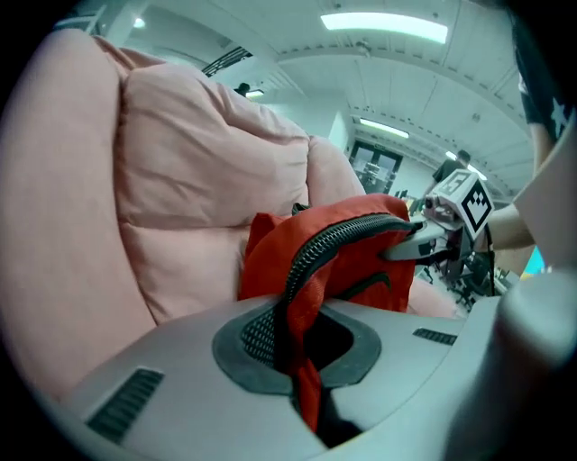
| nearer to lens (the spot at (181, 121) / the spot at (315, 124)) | The spot at (181, 121). |
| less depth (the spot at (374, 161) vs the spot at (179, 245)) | The spot at (179, 245). |
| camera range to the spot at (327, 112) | 2.5 metres. |
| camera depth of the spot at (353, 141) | 4.3 metres. |
